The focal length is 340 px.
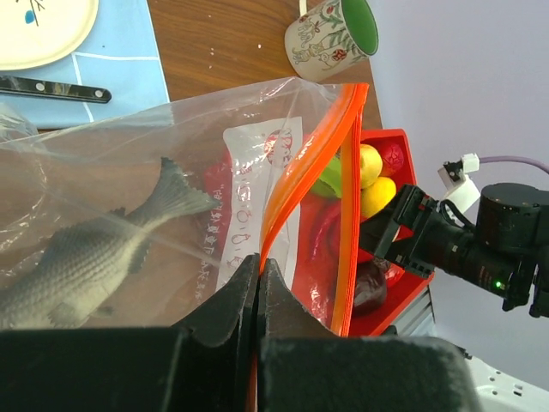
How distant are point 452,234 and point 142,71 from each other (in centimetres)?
38.9

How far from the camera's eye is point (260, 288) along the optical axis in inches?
4.22

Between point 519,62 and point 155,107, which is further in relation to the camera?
point 519,62

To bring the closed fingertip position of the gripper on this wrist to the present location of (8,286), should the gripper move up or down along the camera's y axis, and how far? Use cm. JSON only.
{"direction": "down", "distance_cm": 3.2}

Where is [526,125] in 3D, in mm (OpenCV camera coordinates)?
(459, -155, 616)

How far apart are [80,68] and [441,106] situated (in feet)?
2.209

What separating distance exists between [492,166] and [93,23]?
0.700 metres

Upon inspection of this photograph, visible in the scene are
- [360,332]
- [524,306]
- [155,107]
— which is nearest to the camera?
[155,107]

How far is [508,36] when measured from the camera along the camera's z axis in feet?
2.016

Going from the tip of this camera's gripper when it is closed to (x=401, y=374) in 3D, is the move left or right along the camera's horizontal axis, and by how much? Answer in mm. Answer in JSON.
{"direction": "right", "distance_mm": 20}

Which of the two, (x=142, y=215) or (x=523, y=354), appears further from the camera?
(x=523, y=354)

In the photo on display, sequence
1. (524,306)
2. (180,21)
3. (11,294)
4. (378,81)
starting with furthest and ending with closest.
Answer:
(378,81), (524,306), (180,21), (11,294)

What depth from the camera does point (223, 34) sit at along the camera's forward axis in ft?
1.438

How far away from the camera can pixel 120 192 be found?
0.284m

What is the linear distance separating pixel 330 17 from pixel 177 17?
0.689 ft

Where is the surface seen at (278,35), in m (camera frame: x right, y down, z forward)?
(-0.003, -0.271, 0.520)

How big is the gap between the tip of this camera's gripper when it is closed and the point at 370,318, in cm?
40.0

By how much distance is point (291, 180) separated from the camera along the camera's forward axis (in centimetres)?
13.0

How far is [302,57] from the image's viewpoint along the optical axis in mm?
516

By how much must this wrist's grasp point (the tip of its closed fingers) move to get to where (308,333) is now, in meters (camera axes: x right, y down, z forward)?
(0.014, 0.003, -0.074)

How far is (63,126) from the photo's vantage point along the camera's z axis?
28.7 cm

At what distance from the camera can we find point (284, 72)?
519 millimetres

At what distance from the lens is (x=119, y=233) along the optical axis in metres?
0.279

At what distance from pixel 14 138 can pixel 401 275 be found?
581 millimetres

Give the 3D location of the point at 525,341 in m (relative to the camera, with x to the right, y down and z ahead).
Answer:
(0.497, 0.268, 0.670)

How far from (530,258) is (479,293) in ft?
1.476

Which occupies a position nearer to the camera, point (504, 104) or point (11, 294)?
point (11, 294)
